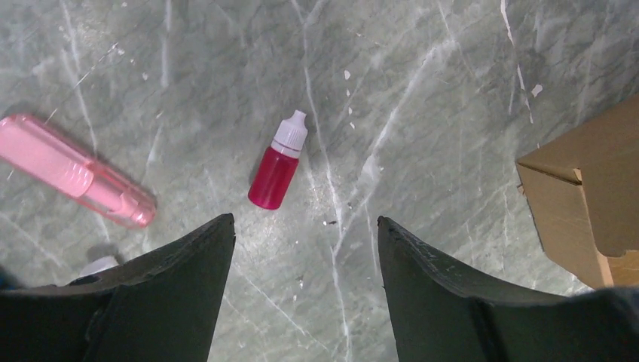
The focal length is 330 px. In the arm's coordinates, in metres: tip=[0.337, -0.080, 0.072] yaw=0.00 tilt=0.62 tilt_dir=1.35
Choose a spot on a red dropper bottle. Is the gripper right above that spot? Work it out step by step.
Red dropper bottle: pixel (276, 170)
Spot straight below the gripper: (294, 183)
Error right in the image ≈ -0.011 m
Error up in the image ≈ 0.014 m
Image right, in the arm's axes = (cos(yaw), sin(yaw)) = (cos(0.00), sin(0.00)) = (1.000, 0.000)
Image up, in the arm's axes = (-sin(yaw), cos(yaw)) = (0.000, 1.000)
Move = error right × image right + error up × image up = -0.011 × (1.000, 0.000) + 0.014 × (0.000, 1.000) = (-0.011, 0.014) m
Target = tip + move = (0.337, -0.080) + (-0.011, 0.014) = (0.326, -0.066) m
Length of the move = √((-0.011)² + 0.014²) = 0.018 m
Lined up (within 0.02 m)? 0.018 < 0.02, so yes
